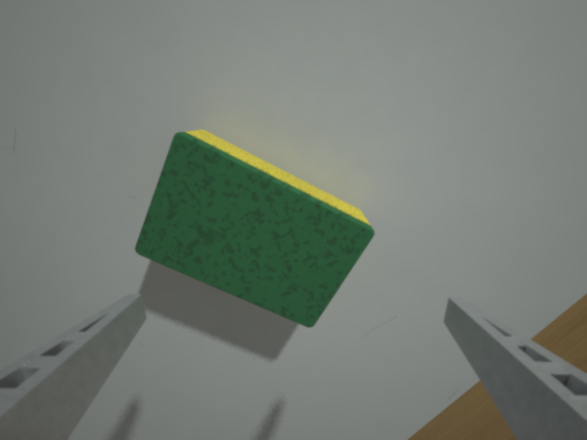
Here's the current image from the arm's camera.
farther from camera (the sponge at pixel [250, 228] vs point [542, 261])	point [542, 261]
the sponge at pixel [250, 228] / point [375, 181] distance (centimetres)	7.1
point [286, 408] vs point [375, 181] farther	point [286, 408]
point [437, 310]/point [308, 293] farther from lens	point [437, 310]
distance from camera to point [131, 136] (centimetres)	14.3
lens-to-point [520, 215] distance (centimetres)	15.3
